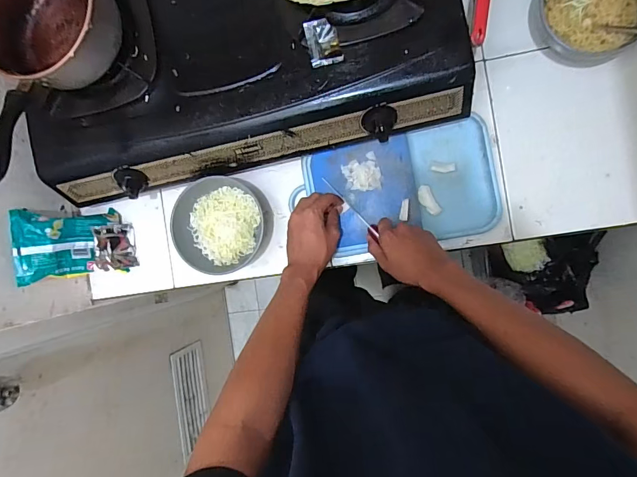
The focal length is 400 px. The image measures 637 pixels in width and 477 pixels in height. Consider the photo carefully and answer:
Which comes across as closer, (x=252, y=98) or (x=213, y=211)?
(x=252, y=98)

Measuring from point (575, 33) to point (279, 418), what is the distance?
0.651 meters

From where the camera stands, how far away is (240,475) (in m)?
0.324

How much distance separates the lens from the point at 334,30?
545 mm

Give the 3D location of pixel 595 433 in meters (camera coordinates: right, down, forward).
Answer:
(0.206, 0.145, 0.296)

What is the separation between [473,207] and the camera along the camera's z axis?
64.0 centimetres

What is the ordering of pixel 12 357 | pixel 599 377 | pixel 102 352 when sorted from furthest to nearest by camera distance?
pixel 102 352 → pixel 12 357 → pixel 599 377

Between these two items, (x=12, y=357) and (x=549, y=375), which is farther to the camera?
(x=12, y=357)

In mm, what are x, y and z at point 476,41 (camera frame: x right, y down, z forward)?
(220, -273, 551)

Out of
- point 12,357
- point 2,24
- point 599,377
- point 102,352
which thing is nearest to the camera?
point 599,377

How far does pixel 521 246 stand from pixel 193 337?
0.989 meters

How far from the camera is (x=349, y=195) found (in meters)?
0.662

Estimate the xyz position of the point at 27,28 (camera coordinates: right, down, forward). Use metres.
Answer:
(-0.438, -0.317, 0.601)

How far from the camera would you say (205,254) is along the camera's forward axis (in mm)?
693

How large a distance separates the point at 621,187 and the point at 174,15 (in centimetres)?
73.4

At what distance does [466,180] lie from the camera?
0.640 meters

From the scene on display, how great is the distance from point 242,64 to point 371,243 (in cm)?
33.2

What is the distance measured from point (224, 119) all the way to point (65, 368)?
577 millimetres

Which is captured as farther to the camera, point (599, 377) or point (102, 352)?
point (102, 352)

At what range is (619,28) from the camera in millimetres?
560

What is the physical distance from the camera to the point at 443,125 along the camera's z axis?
2.094 ft

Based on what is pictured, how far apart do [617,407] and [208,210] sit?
0.589 meters

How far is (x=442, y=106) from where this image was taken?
582 millimetres
